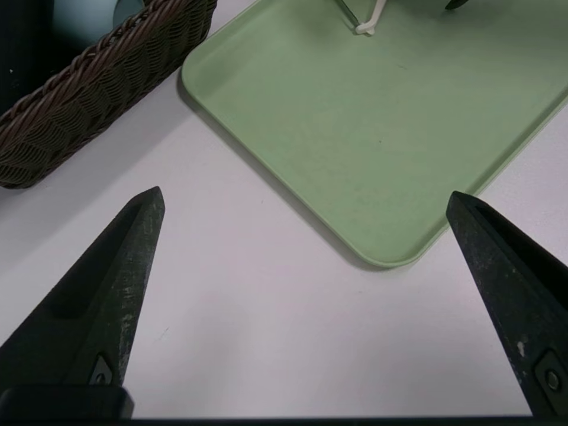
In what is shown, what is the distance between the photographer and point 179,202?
0.318 metres

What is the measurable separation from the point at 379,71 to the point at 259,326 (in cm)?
24.6

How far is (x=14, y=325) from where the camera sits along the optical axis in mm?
290

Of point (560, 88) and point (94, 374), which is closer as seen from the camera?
point (94, 374)

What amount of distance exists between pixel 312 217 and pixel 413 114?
0.128m

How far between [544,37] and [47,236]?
477mm

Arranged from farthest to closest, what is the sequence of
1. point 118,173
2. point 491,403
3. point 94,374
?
point 118,173 → point 491,403 → point 94,374

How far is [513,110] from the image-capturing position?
13.10 inches

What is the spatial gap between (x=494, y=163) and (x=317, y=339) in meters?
0.204

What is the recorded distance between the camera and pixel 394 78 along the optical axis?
34.6 centimetres

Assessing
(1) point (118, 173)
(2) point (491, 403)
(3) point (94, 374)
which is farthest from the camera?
(1) point (118, 173)

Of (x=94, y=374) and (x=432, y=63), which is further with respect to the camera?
(x=432, y=63)

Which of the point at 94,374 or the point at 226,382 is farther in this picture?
the point at 226,382

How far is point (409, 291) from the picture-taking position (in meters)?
0.290

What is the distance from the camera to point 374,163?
321 millimetres

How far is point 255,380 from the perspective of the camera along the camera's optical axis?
27.4 cm

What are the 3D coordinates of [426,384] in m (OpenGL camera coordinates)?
(0.101, -0.122, -0.270)

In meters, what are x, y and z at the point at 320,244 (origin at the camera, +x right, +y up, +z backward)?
(0.029, -0.025, -0.304)

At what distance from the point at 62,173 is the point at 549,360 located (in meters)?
0.360

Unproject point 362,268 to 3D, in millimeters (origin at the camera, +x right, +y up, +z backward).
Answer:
(61, -43, -297)

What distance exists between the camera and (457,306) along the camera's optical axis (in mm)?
286

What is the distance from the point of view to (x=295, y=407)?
26.8 centimetres

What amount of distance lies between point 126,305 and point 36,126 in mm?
219
